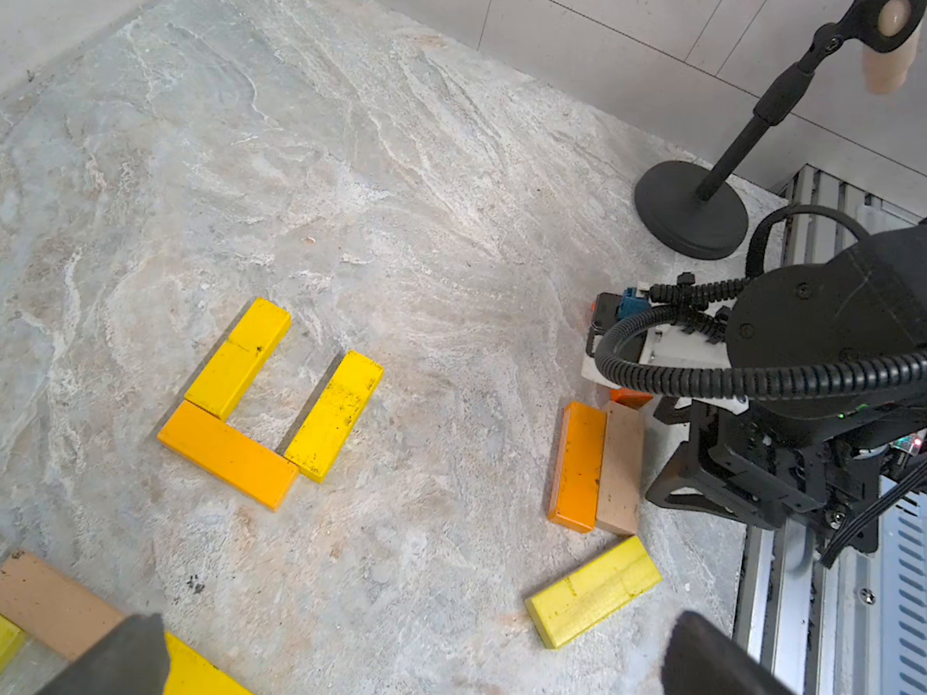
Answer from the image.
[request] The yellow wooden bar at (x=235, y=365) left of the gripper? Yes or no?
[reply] Yes
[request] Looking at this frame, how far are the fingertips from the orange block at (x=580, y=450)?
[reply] 31.1 cm
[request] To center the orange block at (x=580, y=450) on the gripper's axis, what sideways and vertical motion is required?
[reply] Right by 12.0 cm; down by 15.7 cm
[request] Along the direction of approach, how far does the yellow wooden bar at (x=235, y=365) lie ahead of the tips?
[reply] 25.7 cm
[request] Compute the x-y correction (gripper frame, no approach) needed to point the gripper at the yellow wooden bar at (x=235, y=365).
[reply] Left by 12.6 cm; down by 10.0 cm
